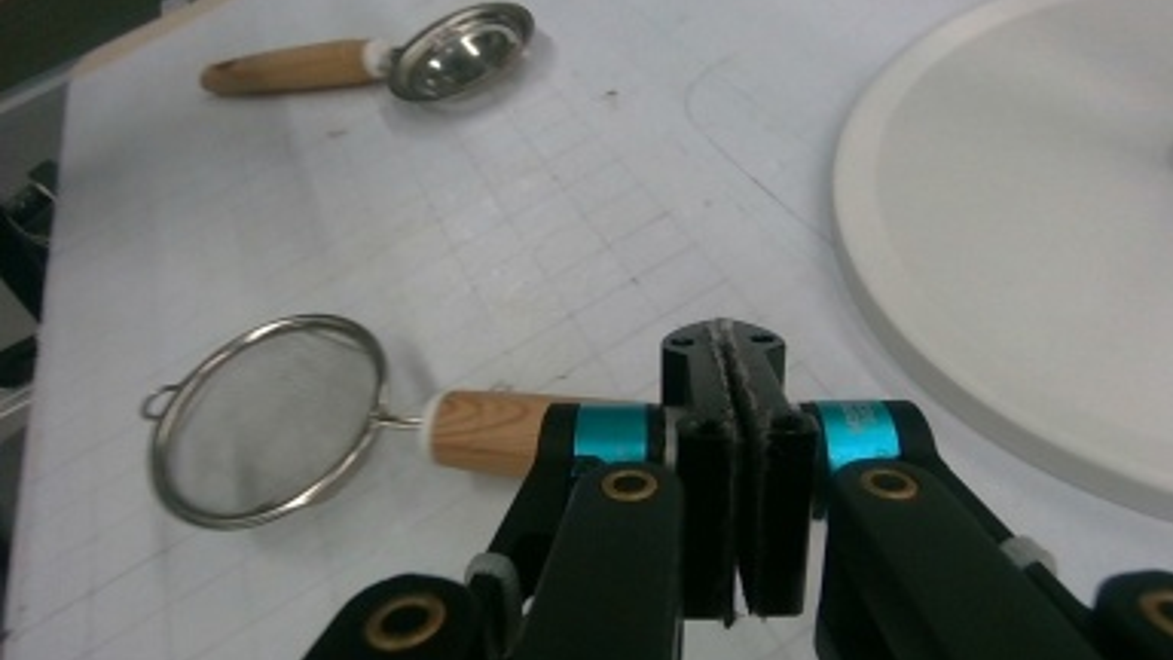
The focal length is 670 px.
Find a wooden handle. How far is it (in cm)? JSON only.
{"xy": [484, 435], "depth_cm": 16.8}
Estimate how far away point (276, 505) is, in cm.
17.3
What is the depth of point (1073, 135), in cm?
19.7
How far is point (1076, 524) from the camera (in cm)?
14.8
